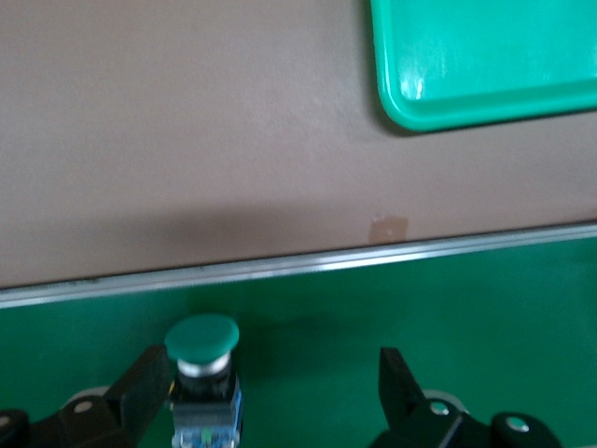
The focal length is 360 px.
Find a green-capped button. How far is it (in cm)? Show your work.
Position in the image: (201, 338)
Edge pixels: (165, 339), (238, 339)
Apparent size = 238 - 165 = 73 px
Real size ≈ 4.0 cm
Distance = focal length × real size / apparent size = 360 × 4.0 / 73 = 19.7 cm
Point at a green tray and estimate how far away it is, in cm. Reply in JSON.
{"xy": [461, 63], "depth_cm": 26.2}
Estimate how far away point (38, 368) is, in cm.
20.8
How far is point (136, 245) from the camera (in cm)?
26.9
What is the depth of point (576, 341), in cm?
23.0
